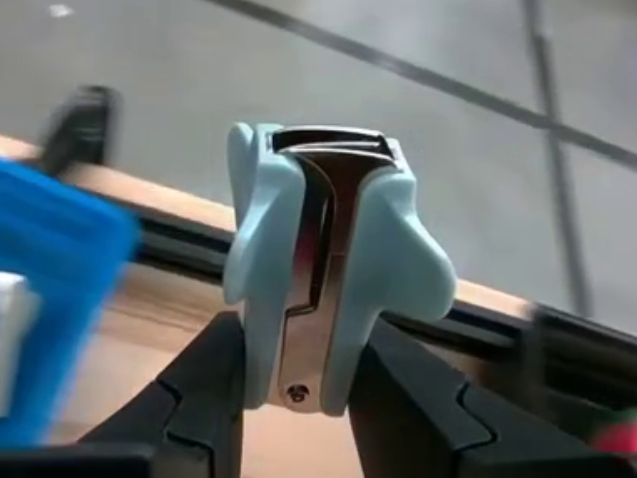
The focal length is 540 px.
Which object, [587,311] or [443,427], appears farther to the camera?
[587,311]

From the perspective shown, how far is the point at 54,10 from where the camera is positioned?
136.4cm

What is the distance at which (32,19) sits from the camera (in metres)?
1.32

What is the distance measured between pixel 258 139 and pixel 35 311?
170 mm

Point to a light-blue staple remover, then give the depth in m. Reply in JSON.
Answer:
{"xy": [321, 261], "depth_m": 0.082}

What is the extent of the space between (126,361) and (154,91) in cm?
127.5

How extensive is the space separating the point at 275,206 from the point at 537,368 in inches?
8.98

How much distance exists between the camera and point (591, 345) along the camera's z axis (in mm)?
288

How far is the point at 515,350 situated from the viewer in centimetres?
28.8

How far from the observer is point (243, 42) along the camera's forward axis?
62.73 inches

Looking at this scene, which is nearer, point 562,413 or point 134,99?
point 562,413

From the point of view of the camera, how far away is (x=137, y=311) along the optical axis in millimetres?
244

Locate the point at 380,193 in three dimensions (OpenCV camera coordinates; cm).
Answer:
(0.8, -0.6, 7.8)

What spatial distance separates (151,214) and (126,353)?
65mm

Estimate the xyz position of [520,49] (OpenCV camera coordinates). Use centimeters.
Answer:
(76.1, -72.7, 220.6)

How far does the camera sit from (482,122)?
73.63 inches

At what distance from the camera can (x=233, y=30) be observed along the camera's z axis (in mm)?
1600

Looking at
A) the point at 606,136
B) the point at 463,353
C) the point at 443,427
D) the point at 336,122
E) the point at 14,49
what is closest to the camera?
the point at 443,427
